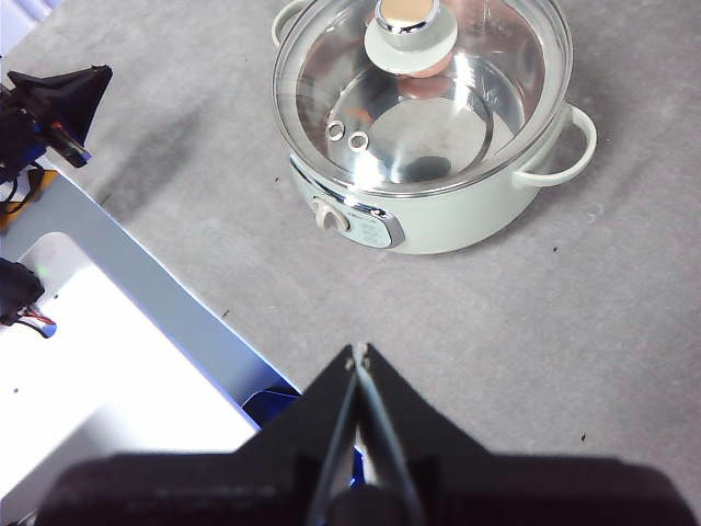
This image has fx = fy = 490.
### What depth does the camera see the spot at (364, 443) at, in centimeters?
11.4 centimeters

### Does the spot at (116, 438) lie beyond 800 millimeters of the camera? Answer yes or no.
No

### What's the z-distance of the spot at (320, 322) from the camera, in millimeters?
480 millimeters

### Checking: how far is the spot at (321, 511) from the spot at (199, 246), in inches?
19.4 inches

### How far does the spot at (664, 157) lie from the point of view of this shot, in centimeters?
47.4 centimeters

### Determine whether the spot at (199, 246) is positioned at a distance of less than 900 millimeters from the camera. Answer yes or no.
Yes

